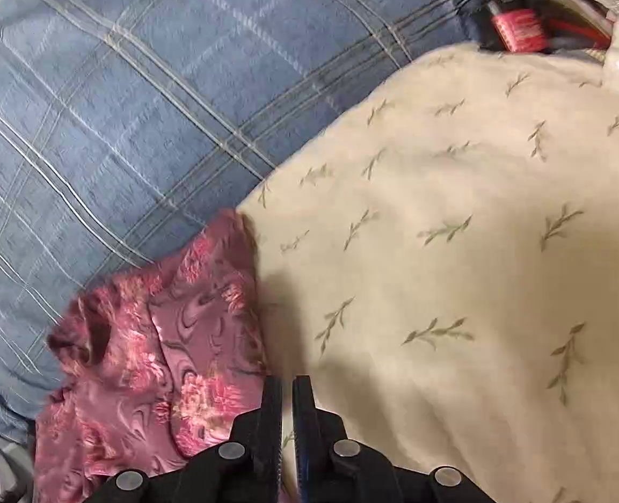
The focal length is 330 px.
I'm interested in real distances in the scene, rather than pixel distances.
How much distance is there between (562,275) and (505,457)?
0.067 meters

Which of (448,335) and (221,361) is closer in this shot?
(448,335)

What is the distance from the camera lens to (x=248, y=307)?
0.176 metres

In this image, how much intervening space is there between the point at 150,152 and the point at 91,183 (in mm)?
74

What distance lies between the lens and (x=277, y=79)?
9.97 inches

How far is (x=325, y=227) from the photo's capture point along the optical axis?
0.601ft

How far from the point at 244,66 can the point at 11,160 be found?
27.7 cm

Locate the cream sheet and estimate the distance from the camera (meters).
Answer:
(490, 307), 0.109 meters

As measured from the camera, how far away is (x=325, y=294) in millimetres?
159

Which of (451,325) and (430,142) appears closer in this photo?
(451,325)

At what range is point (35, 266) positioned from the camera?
0.982 feet

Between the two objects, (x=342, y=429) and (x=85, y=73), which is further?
(x=85, y=73)

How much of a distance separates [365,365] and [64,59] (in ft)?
1.188

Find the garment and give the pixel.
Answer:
(168, 361)

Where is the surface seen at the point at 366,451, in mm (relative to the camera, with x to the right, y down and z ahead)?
(16, 50, 72)

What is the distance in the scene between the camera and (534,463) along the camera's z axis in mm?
70

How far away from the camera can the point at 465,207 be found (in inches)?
5.37

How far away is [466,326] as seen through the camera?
11.1cm

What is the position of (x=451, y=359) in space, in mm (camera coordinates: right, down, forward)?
(53, 38, 108)
